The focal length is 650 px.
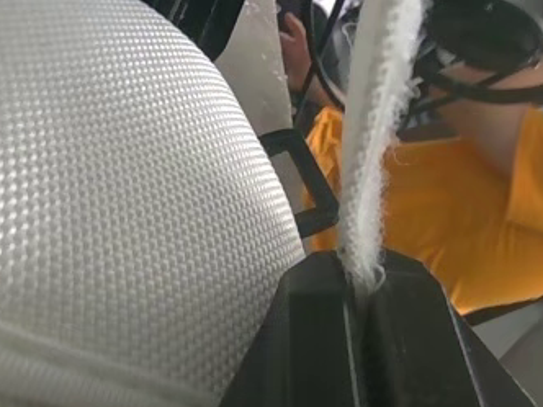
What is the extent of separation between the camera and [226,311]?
8.5 cm

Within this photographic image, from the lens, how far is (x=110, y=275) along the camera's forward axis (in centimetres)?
7.6

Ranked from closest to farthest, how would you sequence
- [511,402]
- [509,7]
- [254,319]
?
[511,402] < [254,319] < [509,7]

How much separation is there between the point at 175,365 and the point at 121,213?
2.0cm

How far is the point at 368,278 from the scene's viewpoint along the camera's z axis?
7.3 cm

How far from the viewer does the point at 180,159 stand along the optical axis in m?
0.095

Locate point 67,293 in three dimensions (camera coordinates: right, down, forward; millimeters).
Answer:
(-23, 10, 71)

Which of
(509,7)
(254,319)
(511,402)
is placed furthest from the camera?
(509,7)

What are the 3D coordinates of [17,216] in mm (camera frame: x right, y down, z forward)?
(-28, 1, 72)

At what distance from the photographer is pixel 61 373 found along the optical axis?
0.067 meters

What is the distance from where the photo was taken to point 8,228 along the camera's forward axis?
7.0cm

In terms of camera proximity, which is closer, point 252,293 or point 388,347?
point 388,347

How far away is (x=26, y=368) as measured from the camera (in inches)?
2.57

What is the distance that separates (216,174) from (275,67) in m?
0.243

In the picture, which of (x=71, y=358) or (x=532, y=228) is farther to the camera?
(x=532, y=228)

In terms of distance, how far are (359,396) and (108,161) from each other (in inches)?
1.78

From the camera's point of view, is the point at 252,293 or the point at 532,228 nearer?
the point at 252,293

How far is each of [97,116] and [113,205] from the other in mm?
15

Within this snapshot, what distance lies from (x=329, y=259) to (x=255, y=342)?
0.057 ft

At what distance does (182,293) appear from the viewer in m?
0.082

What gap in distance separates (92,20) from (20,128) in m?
0.028

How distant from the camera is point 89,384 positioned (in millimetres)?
68

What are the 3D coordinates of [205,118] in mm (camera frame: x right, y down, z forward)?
(-10, -14, 104)
